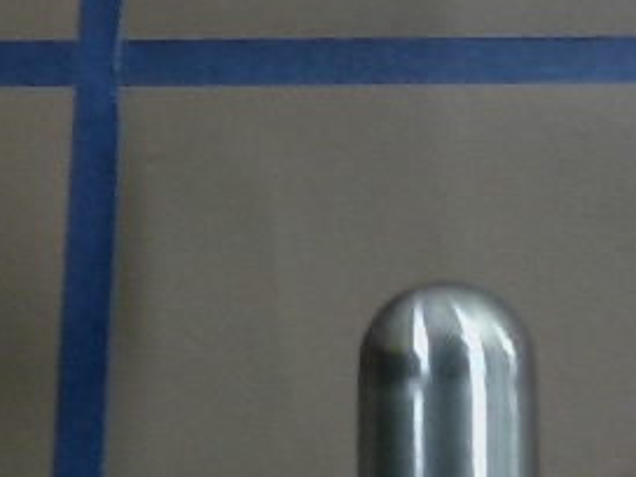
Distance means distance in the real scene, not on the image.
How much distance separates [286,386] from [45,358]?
47 millimetres

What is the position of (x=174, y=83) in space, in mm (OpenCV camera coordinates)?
(-29, -32, 221)

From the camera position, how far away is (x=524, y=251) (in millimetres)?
211

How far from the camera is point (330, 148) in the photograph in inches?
8.54

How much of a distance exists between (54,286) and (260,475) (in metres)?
0.054

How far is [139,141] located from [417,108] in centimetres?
5.6

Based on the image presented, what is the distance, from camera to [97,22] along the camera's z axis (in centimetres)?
22.4

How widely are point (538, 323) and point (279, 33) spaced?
78mm

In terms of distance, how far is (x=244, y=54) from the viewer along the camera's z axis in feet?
0.724

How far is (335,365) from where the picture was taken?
21.2 centimetres

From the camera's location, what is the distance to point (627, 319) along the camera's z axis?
0.208m

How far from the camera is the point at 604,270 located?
21.0cm

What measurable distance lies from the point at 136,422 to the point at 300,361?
0.033m

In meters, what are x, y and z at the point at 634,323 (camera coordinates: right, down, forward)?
(0.061, 0.016, 0.208)

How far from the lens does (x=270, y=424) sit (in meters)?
0.212

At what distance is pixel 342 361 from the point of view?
212 millimetres

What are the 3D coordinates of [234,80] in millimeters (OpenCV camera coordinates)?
(-17, -32, 220)

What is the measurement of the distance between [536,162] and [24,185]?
0.102m
